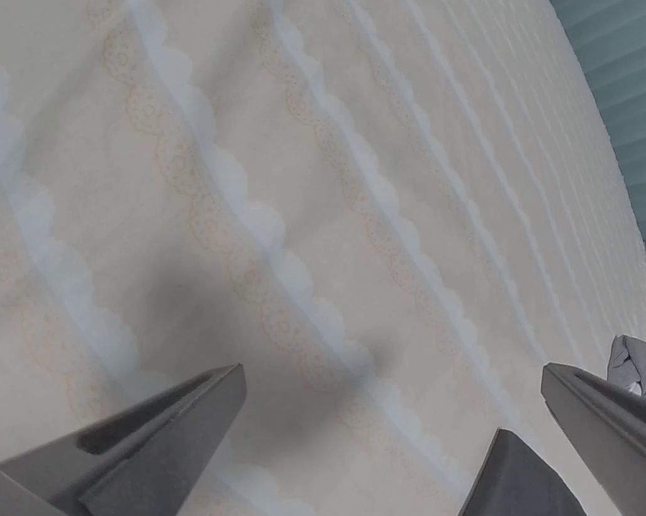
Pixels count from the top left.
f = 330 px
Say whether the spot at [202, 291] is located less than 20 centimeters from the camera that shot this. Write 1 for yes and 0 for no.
1
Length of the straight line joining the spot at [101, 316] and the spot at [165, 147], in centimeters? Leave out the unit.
7.1
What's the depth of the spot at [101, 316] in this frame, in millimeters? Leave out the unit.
112
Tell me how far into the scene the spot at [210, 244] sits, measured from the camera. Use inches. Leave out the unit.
5.4
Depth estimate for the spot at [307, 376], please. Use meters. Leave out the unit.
0.154
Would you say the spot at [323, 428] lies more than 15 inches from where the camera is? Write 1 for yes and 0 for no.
0
